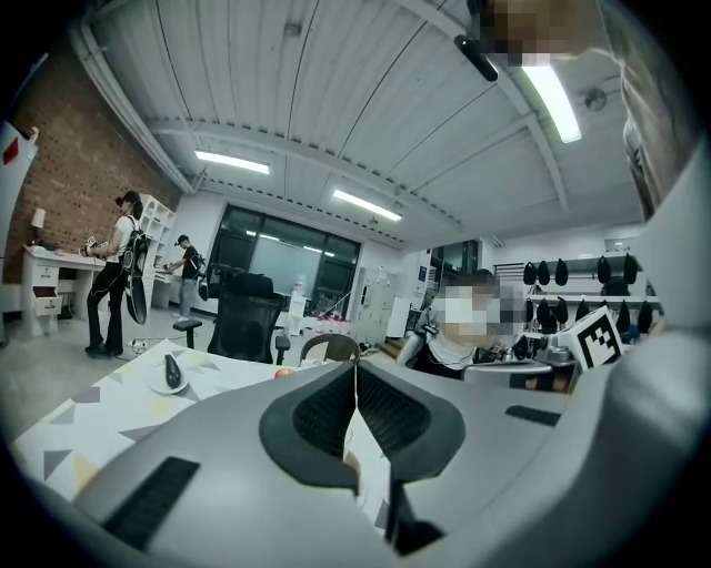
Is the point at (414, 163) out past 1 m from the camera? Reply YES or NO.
YES
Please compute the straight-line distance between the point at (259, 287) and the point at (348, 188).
2.43 m
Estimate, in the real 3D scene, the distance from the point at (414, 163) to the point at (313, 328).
3.57 m
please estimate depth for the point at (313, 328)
3.59 m
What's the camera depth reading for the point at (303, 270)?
4.09 m
